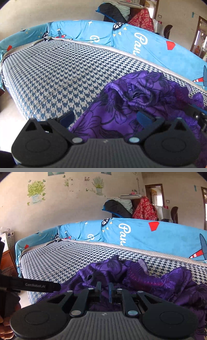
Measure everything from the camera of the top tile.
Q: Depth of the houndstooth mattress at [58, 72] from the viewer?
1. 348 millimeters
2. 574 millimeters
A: 1
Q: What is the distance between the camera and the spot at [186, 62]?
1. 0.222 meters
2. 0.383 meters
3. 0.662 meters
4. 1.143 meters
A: 2
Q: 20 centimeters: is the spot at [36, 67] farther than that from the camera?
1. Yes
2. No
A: 1
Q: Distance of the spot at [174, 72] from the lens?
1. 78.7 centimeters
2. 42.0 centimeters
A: 2
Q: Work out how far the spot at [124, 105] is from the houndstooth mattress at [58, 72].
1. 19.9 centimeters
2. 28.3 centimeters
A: 2
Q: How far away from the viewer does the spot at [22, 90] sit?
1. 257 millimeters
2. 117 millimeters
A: 1
